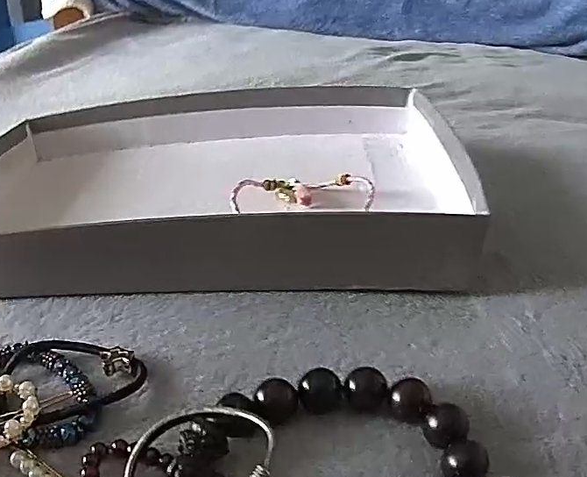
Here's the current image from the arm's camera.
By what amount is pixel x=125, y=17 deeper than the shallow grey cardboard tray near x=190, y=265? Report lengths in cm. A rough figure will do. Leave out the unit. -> 77
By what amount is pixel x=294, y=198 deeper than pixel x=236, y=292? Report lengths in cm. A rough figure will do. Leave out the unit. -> 6
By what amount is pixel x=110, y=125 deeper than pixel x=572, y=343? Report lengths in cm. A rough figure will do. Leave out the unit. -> 19
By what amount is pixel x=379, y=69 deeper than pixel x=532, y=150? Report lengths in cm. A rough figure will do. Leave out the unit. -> 20
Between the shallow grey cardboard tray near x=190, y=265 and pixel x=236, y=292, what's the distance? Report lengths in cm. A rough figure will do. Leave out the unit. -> 2
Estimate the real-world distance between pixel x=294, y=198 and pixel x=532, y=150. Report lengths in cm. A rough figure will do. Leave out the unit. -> 21
